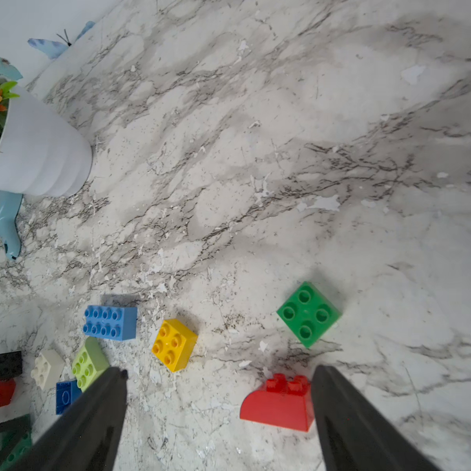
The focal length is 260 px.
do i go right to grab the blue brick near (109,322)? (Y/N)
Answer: N
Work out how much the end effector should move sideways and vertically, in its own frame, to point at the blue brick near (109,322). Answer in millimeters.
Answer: 115 millimeters to the left, then 123 millimeters down
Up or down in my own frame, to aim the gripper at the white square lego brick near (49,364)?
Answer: Down
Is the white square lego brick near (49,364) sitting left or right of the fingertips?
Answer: Left
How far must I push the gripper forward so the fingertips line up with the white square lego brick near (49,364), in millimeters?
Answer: 170 millimeters
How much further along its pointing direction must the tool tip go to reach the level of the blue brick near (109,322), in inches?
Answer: 6.1 inches
